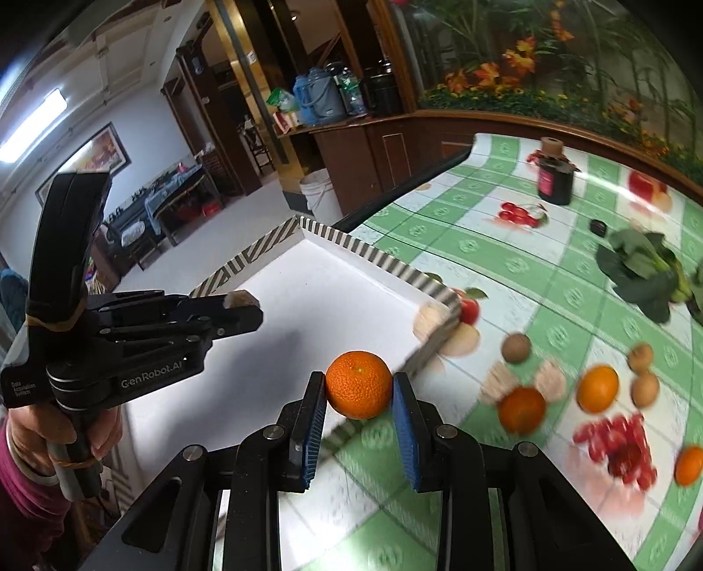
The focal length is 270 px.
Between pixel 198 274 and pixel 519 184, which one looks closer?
pixel 519 184

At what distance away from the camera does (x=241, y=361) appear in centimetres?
23.3

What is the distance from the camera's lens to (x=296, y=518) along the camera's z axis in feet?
0.456

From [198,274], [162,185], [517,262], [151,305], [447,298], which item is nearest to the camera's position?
[151,305]

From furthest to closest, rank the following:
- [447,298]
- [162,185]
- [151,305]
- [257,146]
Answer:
[257,146], [162,185], [447,298], [151,305]

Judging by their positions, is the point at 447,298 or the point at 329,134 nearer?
the point at 447,298

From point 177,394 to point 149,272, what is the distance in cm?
347.8

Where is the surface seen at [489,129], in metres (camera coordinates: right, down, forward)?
(0.568, -0.768, 0.840)

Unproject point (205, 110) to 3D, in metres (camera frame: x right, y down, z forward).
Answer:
(-1.837, -2.506, 2.272)

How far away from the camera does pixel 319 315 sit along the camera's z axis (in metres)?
0.246

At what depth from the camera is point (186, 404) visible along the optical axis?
0.214 m

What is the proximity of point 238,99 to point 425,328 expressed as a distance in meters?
4.792

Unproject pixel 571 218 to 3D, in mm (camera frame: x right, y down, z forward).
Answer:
(285, -123, 254)

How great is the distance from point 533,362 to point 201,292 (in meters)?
0.325

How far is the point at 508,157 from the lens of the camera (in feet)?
1.233

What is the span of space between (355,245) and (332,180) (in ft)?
5.041

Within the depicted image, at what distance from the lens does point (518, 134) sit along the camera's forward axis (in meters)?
0.758

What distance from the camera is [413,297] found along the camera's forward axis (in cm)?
22.4

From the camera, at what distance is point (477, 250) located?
0.259 m

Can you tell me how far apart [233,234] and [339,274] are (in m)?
2.559

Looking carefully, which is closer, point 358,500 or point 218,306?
point 358,500

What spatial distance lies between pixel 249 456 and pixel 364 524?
4.57 inches

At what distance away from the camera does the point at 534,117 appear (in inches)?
26.33
